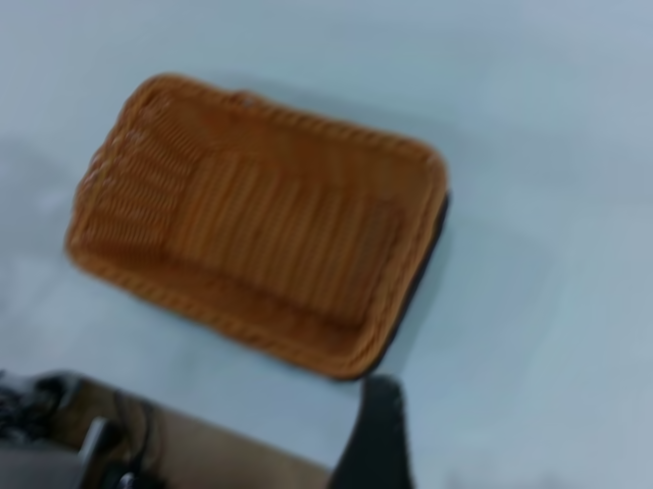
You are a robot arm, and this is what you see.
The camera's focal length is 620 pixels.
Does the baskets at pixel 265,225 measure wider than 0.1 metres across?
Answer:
Yes.
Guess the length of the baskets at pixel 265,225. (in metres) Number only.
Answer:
0.311
